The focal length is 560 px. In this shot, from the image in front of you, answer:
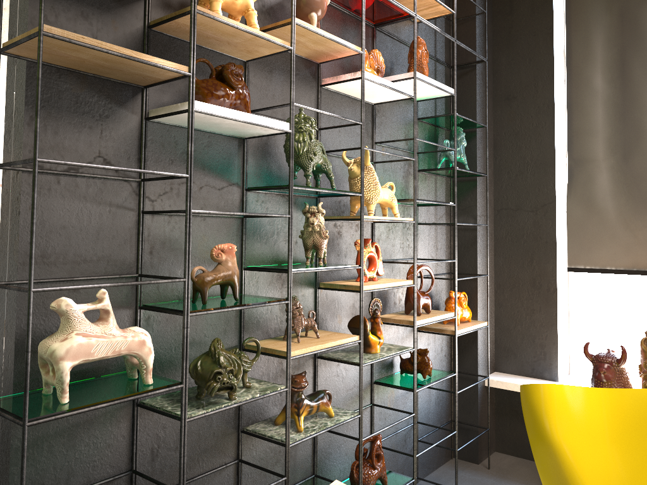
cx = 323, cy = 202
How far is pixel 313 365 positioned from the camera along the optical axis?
272cm

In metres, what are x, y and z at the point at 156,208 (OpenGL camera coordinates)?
(-0.61, -0.02, -2.04)

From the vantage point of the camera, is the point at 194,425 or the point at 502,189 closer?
the point at 194,425

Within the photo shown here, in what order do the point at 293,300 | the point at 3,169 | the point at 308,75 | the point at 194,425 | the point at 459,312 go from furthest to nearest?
1. the point at 459,312
2. the point at 308,75
3. the point at 293,300
4. the point at 194,425
5. the point at 3,169

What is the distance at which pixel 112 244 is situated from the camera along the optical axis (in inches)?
74.8

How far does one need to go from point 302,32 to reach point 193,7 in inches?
24.8

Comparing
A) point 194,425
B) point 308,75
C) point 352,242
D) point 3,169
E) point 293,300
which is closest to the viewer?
point 3,169

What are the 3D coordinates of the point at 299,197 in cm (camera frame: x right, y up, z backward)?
(-11, 2, -267)

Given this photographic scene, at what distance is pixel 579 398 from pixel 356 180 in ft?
4.58

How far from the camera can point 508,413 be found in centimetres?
394

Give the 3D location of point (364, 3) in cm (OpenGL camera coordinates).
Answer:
(20, 95, -266)

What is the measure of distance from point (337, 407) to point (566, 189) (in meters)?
2.43

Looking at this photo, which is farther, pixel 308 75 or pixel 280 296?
pixel 308 75

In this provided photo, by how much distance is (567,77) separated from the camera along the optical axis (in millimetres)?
3828

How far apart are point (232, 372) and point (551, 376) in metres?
2.68

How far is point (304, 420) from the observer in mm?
2428

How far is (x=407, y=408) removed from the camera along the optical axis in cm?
340

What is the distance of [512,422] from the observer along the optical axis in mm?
3917

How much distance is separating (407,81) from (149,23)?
1562 millimetres

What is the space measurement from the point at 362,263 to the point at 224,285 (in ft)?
2.39

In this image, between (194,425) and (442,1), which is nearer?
(194,425)

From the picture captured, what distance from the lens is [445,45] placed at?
13.0ft

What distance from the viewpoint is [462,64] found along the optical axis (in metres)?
3.94
